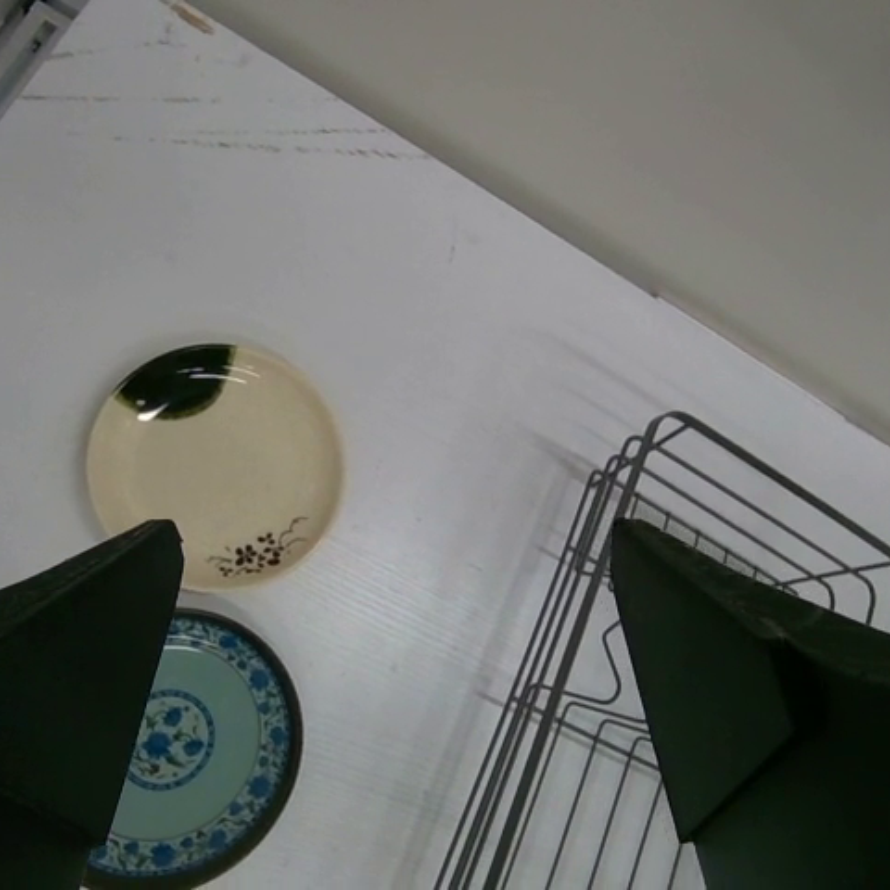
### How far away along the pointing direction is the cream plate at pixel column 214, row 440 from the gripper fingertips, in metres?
0.207

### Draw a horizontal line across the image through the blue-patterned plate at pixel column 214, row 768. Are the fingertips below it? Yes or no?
no

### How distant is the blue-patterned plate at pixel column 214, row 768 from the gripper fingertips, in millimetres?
328

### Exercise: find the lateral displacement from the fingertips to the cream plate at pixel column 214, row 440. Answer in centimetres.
11.9 to the left

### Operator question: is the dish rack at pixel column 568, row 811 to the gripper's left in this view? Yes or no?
no

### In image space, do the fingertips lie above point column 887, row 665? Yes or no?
yes

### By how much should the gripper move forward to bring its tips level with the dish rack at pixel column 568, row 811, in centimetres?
3.8

